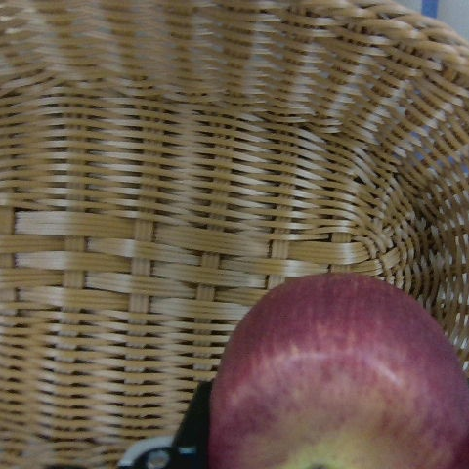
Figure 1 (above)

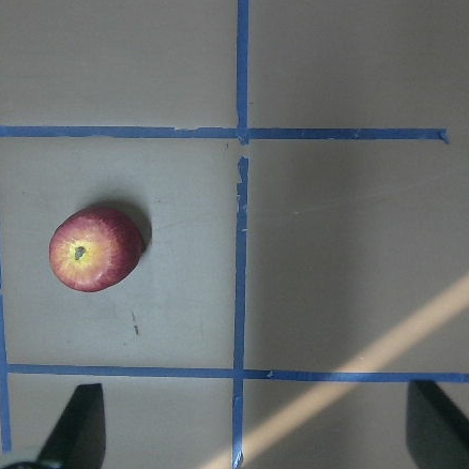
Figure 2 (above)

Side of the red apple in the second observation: left.
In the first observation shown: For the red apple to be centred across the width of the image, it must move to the left.
